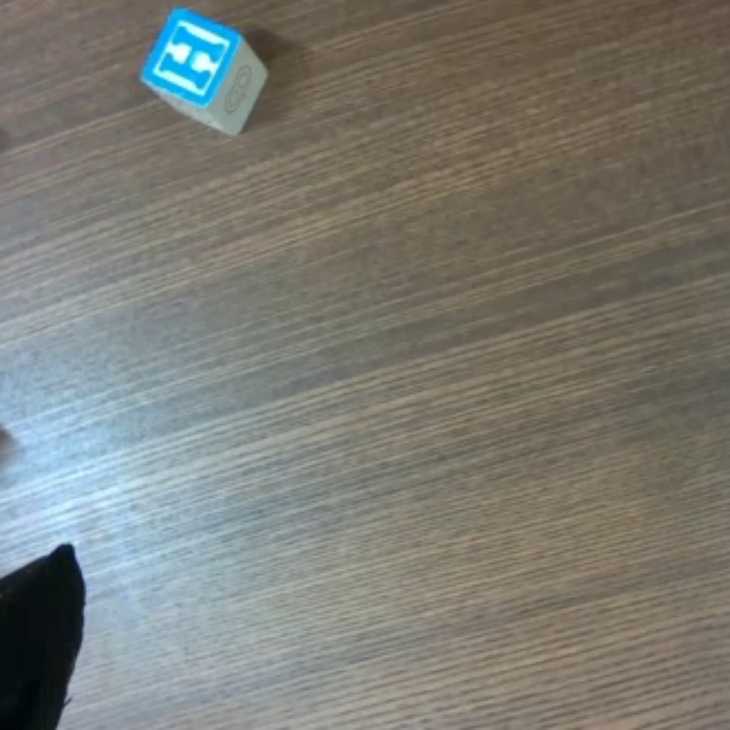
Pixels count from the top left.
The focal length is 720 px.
Query: Does the blue-faced cube at (206, 76) appear on the left or right relative to the tool tip?
a: right
b: left
Result: b
Query: gripper pushed 0.11 m where it points... still short of the blue-faced cube at (206, 76)?
a: Yes
b: No
Result: a
